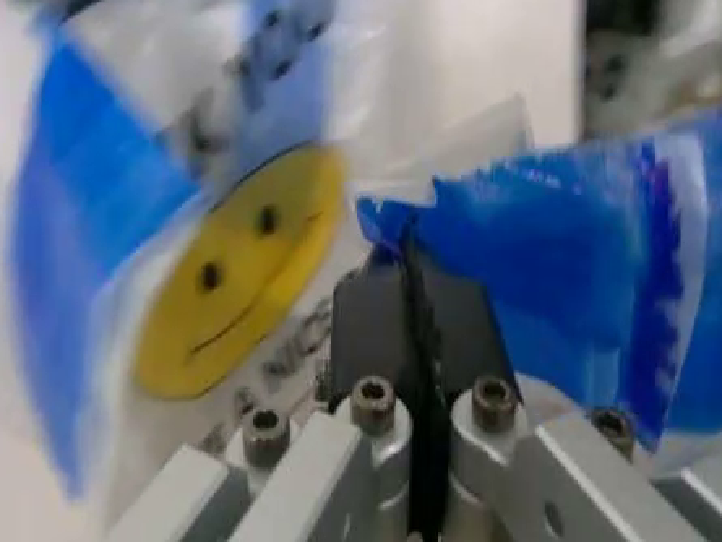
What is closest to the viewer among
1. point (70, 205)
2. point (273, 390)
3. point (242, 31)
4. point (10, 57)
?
point (70, 205)

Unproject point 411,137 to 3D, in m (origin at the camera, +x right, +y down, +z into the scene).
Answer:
(0.036, -0.071, 0.372)

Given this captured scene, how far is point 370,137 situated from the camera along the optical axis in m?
0.345

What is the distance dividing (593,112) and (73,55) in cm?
79.4

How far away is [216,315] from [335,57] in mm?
133

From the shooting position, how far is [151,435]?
11.63 inches

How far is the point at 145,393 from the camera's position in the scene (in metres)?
0.287

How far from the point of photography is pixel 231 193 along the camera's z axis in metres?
0.280

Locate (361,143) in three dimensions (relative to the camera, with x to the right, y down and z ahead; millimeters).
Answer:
(0, -62, 342)

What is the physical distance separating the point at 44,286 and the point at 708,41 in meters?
0.800

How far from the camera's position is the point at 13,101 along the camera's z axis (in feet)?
0.694

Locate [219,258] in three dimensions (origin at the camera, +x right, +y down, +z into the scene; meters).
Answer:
(-0.077, -0.005, 0.287)

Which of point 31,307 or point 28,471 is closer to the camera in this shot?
point 31,307

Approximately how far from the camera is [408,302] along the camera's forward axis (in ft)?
0.398

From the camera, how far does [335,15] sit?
1.002ft

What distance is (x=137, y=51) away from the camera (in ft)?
0.738

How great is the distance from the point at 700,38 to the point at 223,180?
0.696 m

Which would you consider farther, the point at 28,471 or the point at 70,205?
the point at 28,471

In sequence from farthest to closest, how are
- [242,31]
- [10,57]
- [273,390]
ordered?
1. [273,390]
2. [242,31]
3. [10,57]

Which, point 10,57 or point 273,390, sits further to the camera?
point 273,390

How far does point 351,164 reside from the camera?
0.341 meters

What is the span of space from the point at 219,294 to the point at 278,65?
0.100 m

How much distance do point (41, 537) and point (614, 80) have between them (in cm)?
80.6
